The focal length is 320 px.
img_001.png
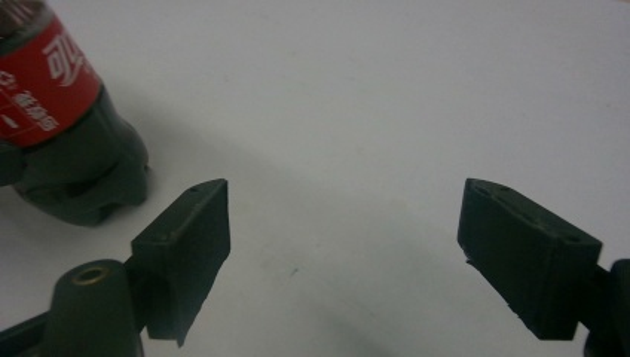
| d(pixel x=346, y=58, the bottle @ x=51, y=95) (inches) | 8.4 |
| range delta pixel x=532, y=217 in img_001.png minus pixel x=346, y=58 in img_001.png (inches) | -8.1 |
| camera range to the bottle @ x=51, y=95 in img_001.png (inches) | 5.1 |
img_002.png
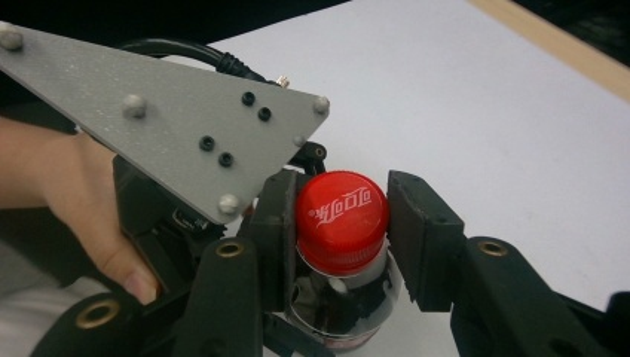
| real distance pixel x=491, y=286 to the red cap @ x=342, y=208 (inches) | 1.7 |
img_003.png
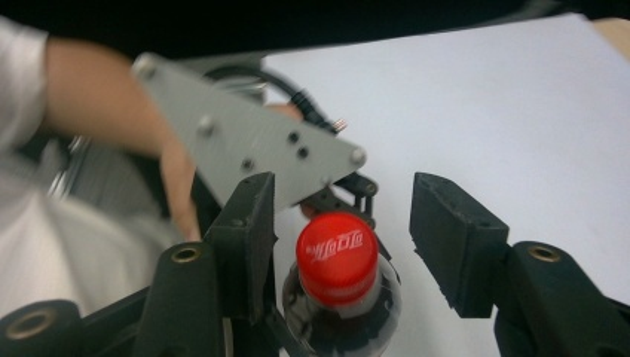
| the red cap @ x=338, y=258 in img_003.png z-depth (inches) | 4.9 |
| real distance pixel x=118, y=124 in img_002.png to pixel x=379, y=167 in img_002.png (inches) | 10.6 |
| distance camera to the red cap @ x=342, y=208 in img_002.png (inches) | 3.7 |
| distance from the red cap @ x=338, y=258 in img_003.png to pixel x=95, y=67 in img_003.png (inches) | 12.2 |
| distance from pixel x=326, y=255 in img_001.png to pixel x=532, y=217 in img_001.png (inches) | 4.4 |
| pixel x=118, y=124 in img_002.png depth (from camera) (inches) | 4.0 |
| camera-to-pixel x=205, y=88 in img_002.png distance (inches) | 4.4 |
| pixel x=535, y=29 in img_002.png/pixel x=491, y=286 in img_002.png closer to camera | pixel x=491, y=286 in img_002.png |
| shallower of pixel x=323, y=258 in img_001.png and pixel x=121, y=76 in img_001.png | pixel x=323, y=258 in img_001.png |
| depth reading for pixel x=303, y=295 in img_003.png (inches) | 5.5 |
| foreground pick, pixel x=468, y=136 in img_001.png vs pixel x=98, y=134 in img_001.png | pixel x=98, y=134 in img_001.png |
